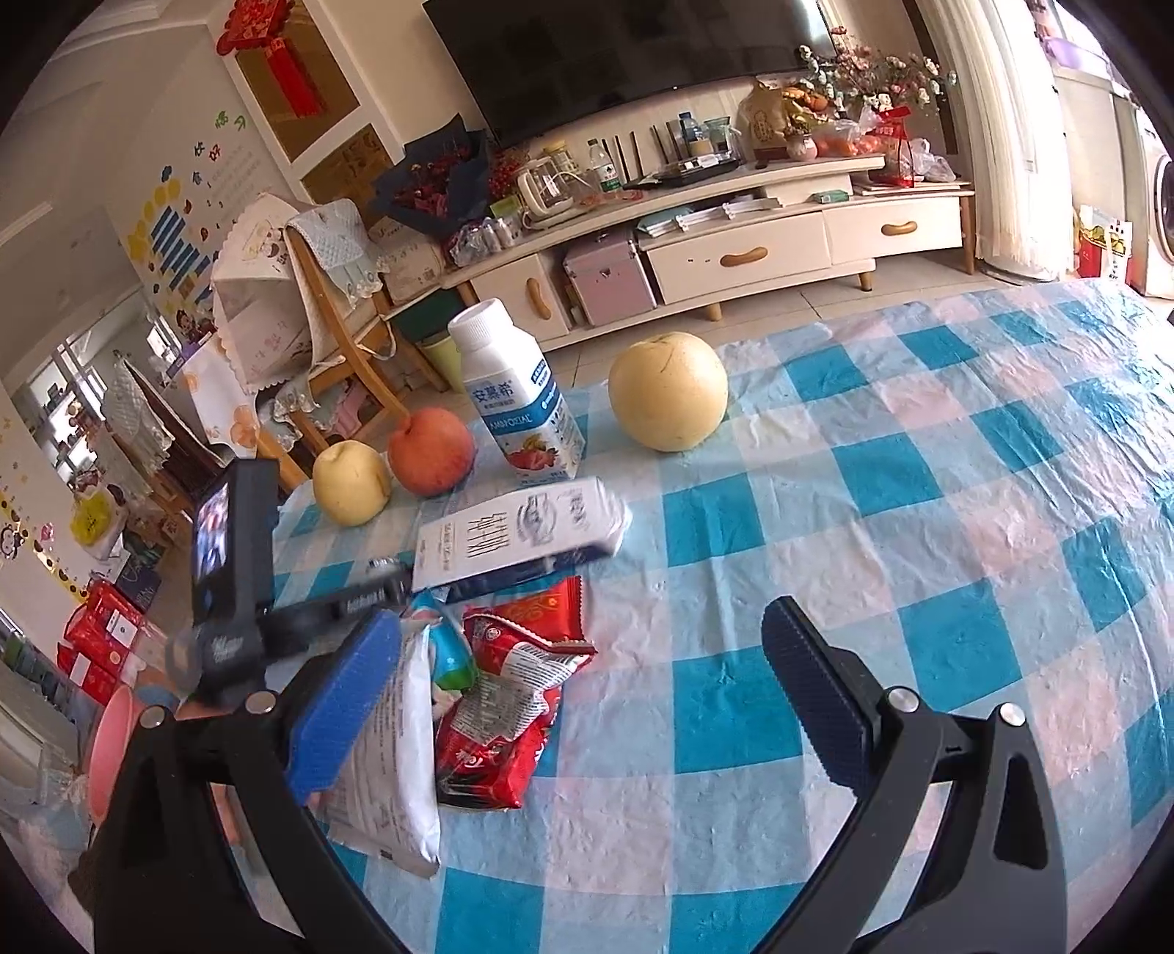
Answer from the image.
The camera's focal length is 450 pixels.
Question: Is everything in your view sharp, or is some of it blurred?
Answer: Some of it is blurred, such as the dark device on the left, while the bottle and the fruit are fairly clear.

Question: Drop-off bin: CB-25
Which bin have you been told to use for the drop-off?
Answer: The drop-off bin is CB-25.

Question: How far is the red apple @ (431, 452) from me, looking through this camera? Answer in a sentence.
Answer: I'd say 35.4 cm.

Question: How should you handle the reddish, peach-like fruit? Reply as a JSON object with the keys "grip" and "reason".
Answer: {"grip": "gentle, with the pads closed slowly around its sides", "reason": "soft fruit can bruise if squeezed hard"}

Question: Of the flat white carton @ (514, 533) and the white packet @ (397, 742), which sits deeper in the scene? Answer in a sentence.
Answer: The flat white carton is deeper.

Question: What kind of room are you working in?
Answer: A home living room

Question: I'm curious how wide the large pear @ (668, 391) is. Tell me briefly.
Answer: Roughly 7.8 cm.

